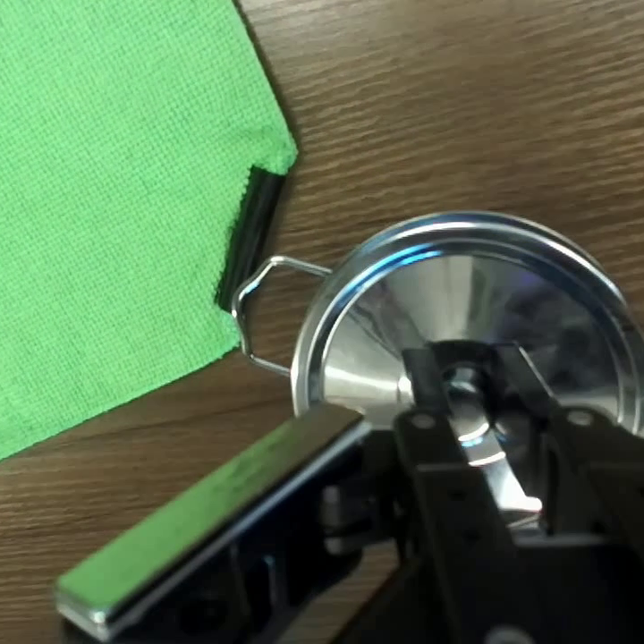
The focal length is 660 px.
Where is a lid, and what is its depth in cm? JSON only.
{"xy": [462, 275], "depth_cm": 18.2}
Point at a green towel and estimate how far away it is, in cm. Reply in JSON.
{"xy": [33, 137], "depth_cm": 22.9}
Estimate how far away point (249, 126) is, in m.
0.212
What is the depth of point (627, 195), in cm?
20.3
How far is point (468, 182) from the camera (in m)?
0.210
